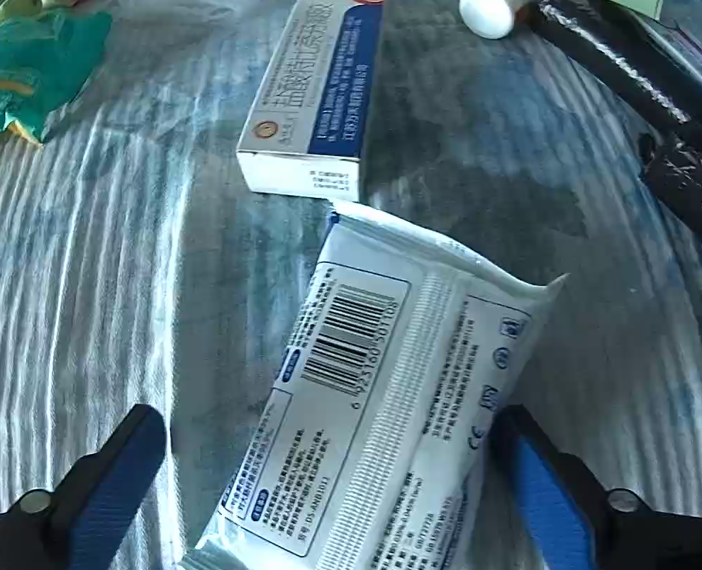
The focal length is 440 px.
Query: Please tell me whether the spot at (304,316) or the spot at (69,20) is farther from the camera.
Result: The spot at (69,20).
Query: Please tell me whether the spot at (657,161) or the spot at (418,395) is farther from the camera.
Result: The spot at (657,161).
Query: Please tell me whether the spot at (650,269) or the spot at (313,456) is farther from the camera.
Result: The spot at (650,269).
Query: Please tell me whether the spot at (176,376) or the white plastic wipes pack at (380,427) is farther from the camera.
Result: The spot at (176,376).
